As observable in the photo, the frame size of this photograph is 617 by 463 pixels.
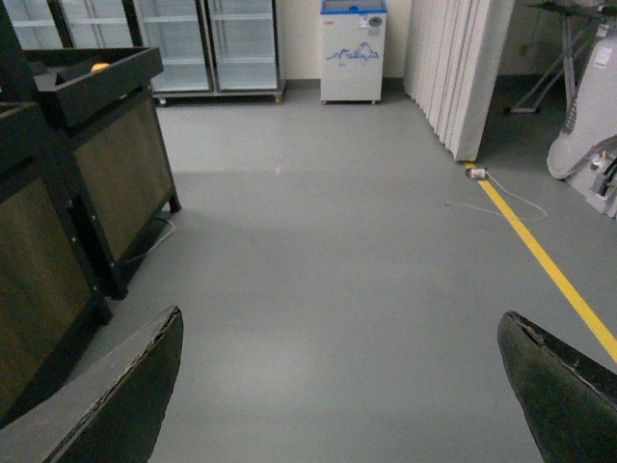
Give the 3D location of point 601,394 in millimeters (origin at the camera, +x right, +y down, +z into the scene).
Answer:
(53, 29, 69)

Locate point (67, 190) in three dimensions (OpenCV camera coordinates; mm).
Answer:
(-674, -128, 1065)

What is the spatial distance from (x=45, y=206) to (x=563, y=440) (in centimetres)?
118.0

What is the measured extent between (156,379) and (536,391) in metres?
0.084

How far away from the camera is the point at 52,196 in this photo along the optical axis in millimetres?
1012

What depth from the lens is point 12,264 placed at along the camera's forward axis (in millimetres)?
888

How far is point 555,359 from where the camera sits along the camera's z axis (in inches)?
3.11

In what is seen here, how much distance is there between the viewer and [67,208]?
3.516 ft

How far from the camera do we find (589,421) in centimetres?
7.2

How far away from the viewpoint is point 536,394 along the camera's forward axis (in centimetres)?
8.5

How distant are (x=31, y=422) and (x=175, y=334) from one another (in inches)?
1.38

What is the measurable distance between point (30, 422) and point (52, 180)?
45.48 inches

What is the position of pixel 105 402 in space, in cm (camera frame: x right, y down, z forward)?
(-3.6, 2.9, 6.7)

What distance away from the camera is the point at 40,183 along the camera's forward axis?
0.972 metres

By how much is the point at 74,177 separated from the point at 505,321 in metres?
1.232

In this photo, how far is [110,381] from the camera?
0.071 metres

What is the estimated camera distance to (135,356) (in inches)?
3.04
